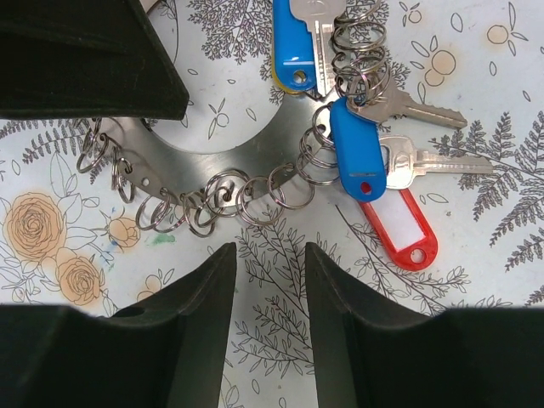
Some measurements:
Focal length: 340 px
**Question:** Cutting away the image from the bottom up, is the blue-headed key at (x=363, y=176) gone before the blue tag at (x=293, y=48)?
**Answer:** Yes.

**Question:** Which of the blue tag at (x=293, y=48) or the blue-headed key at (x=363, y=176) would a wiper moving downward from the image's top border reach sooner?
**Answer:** The blue tag.

